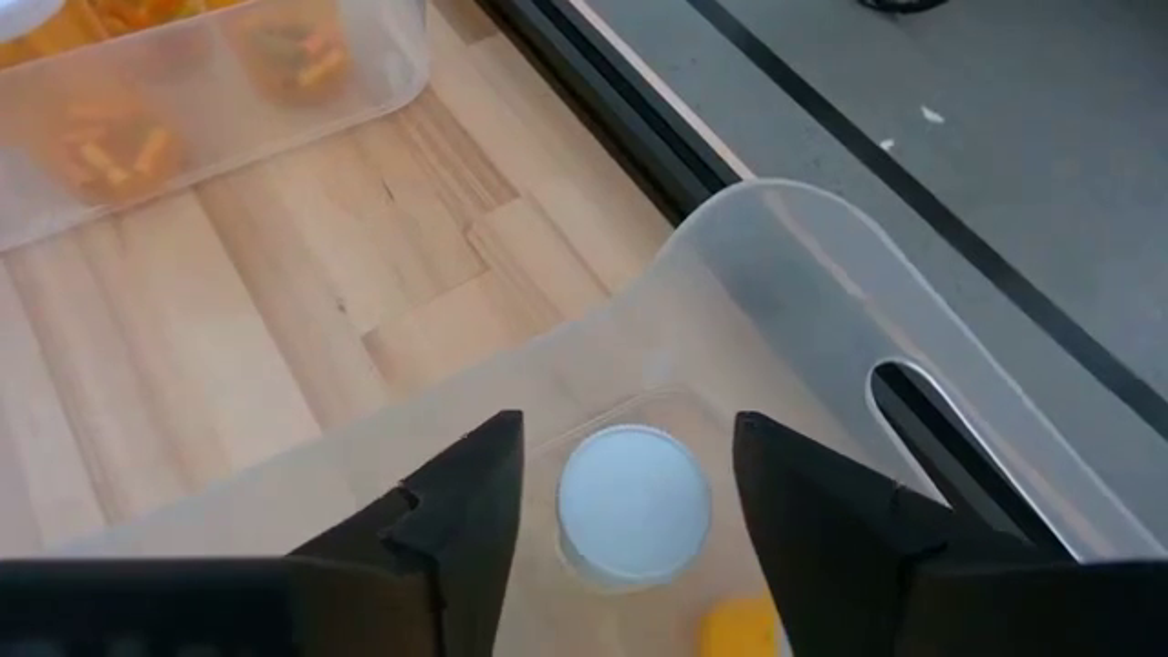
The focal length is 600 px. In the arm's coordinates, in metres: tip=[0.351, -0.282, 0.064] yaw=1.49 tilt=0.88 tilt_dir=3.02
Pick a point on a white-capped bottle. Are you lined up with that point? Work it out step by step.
White-capped bottle: at (634, 502)
Spot straight below the gripper: (639, 432)
Offset right in the image: about -0.003 m
Offset up in the image: about -0.014 m
Image right, in the arm's axes = (cos(yaw), sin(yaw)) = (cos(1.49), sin(1.49)) = (0.081, 0.997)
Image up, in the arm's axes = (-sin(yaw), cos(yaw)) = (-0.997, 0.081)
Move = offset right * image right + offset up * image up = -0.003 * (0.081, 0.997) + (-0.014) * (-0.997, 0.081) = (0.014, -0.004) m
New position = tip + move = (0.351, -0.282) + (0.014, -0.004) = (0.365, -0.286) m
Length of the move = sqrt(0.014^2 + (-0.004)^2) = 0.015 m
Lined up (within 0.02 m)? 0.015 < 0.02, so yes
